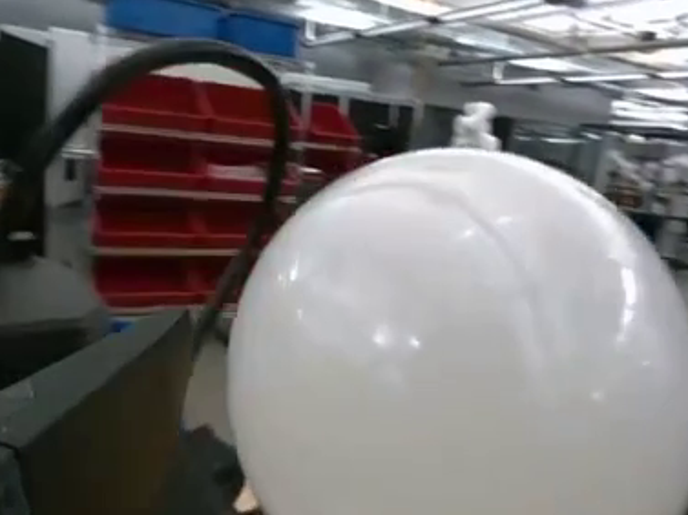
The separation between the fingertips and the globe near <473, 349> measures 1.6 in.
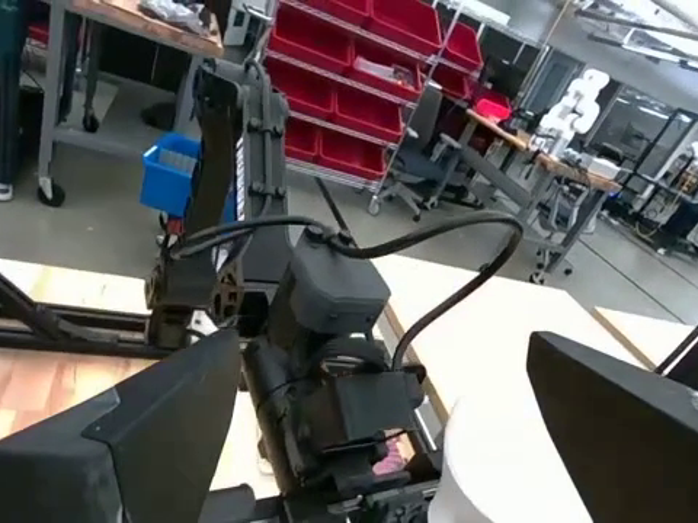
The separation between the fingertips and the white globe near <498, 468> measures 3.1 in.
